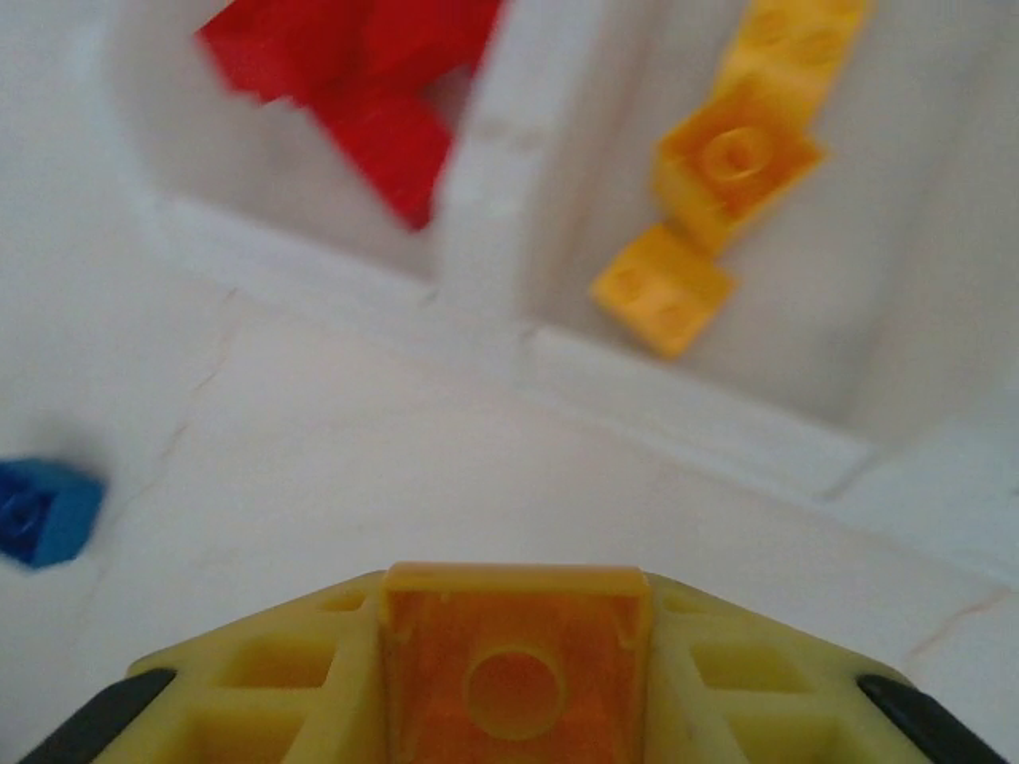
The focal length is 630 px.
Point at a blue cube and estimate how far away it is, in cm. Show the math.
Pixel: (51, 502)
Edge pixels: (52, 462), (52, 564)
Span in pixels = 564 - 462 = 102 px
Real span: about 3.7 cm
Distance = focal length * real span / span in pixels = 630 * 3.7 / 102 = 22.9 cm
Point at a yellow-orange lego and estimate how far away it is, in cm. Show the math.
Pixel: (659, 287)
Edge pixels: (621, 255), (706, 324)
Span in pixels = sqrt((706 - 621)^2 + (324 - 255)^2) = 109 px
Real span: about 3.1 cm
Distance = focal length * real span / span in pixels = 630 * 3.1 / 109 = 17.9 cm
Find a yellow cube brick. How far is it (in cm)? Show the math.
Pixel: (734, 158)
Edge pixels: (690, 119), (765, 205)
Span in pixels = sqrt((765 - 690)^2 + (205 - 119)^2) = 114 px
Real span: about 3.0 cm
Distance = focal length * real span / span in pixels = 630 * 3.0 / 114 = 16.6 cm
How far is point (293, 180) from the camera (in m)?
0.230
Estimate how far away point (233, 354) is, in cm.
23.4
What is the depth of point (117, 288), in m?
0.244
